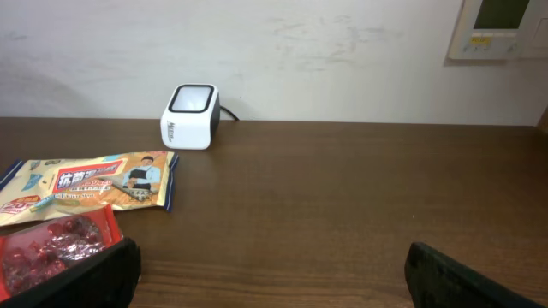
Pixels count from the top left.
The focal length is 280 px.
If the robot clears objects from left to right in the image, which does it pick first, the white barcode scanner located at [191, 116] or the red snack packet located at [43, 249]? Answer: the red snack packet
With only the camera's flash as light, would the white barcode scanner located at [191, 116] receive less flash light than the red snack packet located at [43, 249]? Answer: yes
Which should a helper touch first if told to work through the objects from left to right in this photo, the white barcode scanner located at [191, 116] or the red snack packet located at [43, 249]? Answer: the red snack packet
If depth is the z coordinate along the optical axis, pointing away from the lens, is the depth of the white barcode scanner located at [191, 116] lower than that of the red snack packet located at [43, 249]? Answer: no
